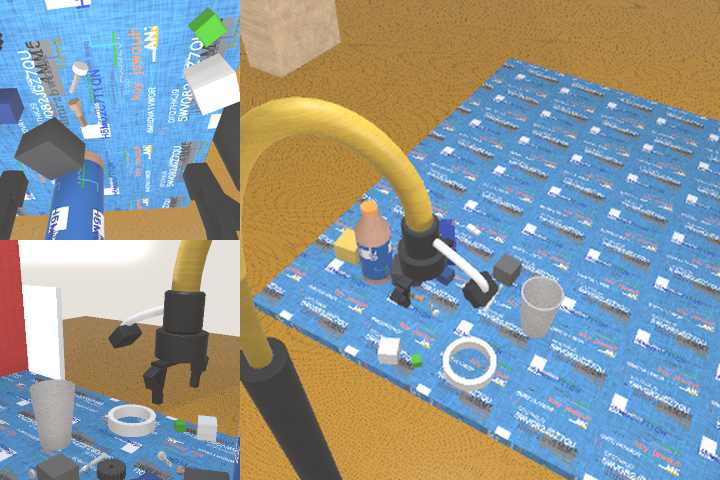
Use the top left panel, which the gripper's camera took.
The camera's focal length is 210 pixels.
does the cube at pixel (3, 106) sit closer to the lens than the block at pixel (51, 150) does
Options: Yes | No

Yes

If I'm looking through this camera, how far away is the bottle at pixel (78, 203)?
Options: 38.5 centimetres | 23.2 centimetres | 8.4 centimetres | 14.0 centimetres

23.2 centimetres

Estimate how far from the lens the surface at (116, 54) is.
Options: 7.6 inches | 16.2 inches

7.6 inches

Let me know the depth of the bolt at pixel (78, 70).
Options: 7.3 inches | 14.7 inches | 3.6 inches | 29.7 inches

7.3 inches

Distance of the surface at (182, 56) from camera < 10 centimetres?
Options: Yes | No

No

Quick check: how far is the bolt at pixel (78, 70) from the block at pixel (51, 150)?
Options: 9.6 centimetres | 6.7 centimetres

9.6 centimetres

